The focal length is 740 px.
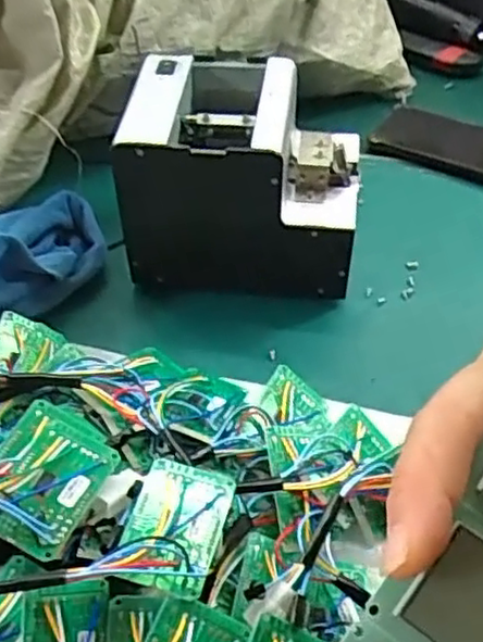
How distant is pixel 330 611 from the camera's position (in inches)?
16.97

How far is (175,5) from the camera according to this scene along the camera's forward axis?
69.7cm

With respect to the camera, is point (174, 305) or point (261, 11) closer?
point (174, 305)

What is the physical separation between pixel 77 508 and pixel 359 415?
0.680 ft

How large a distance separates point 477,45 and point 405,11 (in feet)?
0.304

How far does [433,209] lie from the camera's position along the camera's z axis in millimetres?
702

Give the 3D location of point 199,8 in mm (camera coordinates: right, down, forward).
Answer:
(-39, -289, 709)

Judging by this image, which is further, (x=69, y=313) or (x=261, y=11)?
(x=261, y=11)

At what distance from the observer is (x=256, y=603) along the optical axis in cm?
39.8

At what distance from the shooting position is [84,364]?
538 mm

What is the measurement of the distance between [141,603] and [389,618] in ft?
0.640

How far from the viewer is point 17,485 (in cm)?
40.2

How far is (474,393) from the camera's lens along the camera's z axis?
0.255 metres

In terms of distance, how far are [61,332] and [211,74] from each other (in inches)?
9.57

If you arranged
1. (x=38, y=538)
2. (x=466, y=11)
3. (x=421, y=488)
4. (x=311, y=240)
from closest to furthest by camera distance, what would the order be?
(x=421, y=488)
(x=38, y=538)
(x=311, y=240)
(x=466, y=11)

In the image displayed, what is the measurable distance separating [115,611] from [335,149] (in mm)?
396

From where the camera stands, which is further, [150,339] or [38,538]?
[150,339]

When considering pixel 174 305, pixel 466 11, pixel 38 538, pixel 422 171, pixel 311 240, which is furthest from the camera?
pixel 466 11

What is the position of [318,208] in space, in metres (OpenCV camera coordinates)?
(0.059, -0.087, 0.589)

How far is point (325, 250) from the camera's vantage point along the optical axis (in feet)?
1.923

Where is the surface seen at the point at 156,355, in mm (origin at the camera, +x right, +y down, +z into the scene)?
(-66, 27, 574)

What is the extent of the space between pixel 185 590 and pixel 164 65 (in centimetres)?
41.3

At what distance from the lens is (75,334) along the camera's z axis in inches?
23.16
